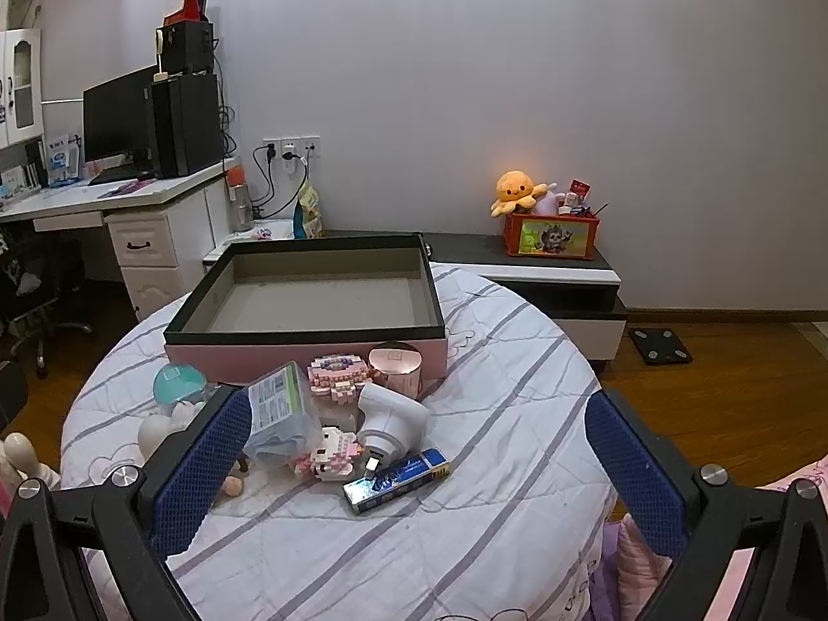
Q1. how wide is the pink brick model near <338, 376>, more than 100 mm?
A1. no

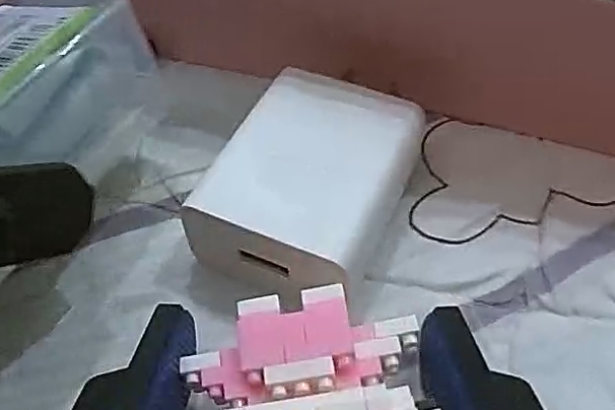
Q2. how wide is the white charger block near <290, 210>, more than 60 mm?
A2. no

